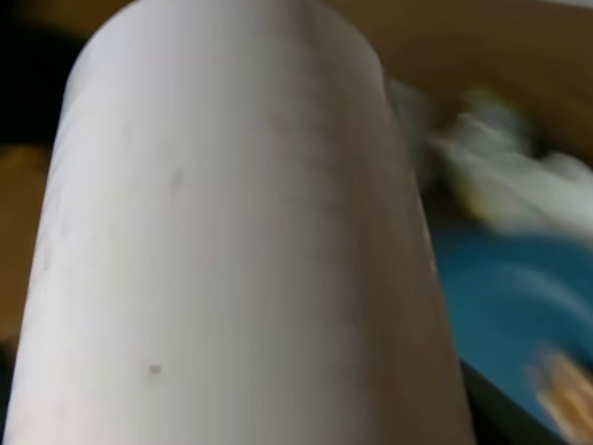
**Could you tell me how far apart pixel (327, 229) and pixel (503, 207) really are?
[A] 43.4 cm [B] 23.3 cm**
[A]

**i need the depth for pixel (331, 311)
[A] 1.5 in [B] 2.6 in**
[B]

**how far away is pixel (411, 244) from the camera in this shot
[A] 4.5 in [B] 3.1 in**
[B]

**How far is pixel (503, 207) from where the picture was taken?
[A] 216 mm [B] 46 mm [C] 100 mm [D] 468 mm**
[D]

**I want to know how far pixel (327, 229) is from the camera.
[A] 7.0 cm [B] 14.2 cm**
[A]

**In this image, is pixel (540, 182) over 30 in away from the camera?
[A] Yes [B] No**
[B]

